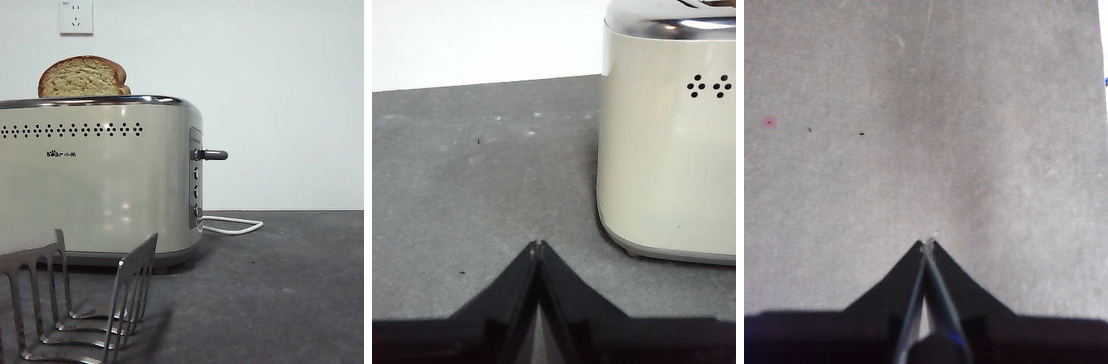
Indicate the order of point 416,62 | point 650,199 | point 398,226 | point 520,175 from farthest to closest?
point 416,62 > point 520,175 > point 398,226 > point 650,199

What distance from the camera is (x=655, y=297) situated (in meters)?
0.250

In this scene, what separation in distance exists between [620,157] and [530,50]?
0.519 meters

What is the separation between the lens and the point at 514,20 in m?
0.657

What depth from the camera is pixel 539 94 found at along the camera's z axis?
633 mm

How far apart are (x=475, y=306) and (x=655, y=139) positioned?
0.163 meters

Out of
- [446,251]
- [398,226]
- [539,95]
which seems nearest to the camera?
[446,251]

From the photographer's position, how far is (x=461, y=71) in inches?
27.18

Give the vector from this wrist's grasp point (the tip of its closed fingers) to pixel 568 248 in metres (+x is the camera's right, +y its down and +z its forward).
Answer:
(0.018, 0.030, 0.162)

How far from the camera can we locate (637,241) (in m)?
0.261

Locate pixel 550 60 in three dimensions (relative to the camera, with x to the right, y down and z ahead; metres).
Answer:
(-0.007, -0.246, 0.702)

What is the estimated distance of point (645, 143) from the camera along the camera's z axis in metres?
0.218

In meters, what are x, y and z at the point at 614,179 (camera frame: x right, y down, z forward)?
(0.044, -0.001, 0.254)

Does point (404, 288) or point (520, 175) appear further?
point (520, 175)

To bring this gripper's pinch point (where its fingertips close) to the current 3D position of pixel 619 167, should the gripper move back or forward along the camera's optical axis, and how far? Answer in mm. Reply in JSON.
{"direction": "forward", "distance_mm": 111}

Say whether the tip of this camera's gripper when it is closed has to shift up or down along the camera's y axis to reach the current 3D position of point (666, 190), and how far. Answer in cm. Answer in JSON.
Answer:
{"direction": "up", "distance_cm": 2.1}

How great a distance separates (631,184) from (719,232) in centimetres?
6.8

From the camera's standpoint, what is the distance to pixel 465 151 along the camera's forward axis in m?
0.454

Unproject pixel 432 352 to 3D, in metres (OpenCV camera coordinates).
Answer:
(-0.018, 0.026, 0.051)

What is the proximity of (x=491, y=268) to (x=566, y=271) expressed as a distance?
0.187m

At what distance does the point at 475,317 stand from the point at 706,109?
170 millimetres

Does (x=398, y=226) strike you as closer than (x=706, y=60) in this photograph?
No

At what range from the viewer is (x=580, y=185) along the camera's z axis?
37.4 centimetres

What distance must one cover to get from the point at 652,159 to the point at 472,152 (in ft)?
0.942

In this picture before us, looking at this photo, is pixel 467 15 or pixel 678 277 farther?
pixel 467 15

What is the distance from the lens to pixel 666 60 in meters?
0.187

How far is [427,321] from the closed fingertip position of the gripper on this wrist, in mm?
77
